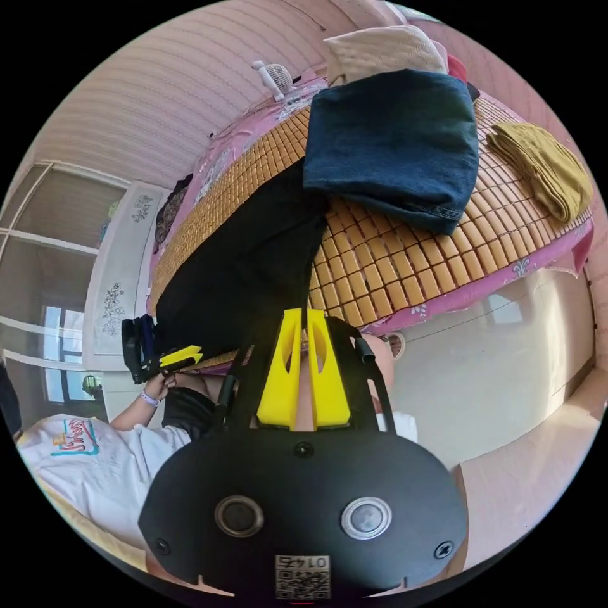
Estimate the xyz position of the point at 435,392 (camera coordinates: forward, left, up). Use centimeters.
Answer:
(55.4, -52.4, -33.7)

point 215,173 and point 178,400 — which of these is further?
point 215,173

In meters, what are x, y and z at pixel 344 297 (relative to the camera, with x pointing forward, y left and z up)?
(0.274, -0.061, 0.018)

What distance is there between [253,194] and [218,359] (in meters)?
0.46

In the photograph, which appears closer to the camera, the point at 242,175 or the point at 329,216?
the point at 329,216

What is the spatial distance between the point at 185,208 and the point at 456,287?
4.486ft

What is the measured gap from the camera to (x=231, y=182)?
567mm

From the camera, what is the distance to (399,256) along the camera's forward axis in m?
0.23

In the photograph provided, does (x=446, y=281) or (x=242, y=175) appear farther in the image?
(x=242, y=175)

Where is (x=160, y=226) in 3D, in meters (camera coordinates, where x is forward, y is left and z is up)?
(1.110, 1.234, 0.702)

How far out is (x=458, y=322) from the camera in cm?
54.8

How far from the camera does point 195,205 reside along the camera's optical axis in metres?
0.78

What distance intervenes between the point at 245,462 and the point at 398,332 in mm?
720

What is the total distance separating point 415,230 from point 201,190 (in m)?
1.11

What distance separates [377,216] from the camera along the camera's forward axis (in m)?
0.26

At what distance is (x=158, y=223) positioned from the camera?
1.14m

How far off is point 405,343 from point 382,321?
489 mm

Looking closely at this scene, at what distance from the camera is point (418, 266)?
0.704ft

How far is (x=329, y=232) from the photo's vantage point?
0.30 metres

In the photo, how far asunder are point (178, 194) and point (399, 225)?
1.62 metres

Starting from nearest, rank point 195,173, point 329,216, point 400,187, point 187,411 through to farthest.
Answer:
point 400,187, point 329,216, point 187,411, point 195,173

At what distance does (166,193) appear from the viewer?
1.38 metres

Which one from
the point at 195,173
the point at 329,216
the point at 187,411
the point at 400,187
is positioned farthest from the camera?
the point at 195,173
